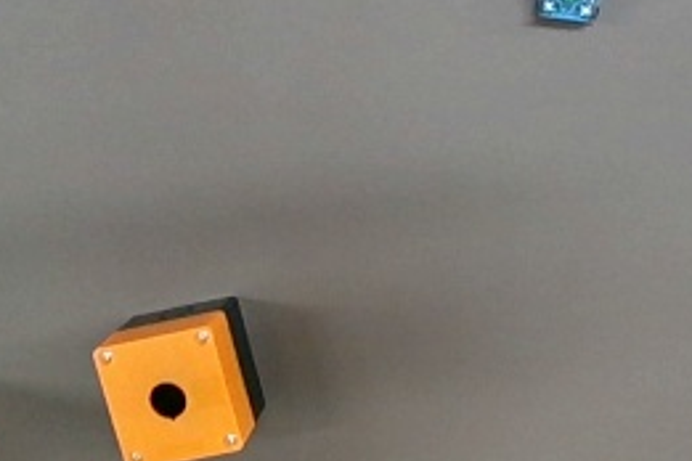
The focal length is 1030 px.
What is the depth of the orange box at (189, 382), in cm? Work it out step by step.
Real span ≈ 8.6 cm
Opposite edges: (108, 405), (254, 365)
Apparent span = √((254 − 108)² + (405 − 365)²) = 151 px
Depth = focal length × real span ÷ apparent span = 1030 × 8.6 ÷ 151 = 58.7 cm
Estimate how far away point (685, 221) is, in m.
0.63
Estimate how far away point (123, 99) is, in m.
0.63
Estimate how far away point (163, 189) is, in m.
0.64
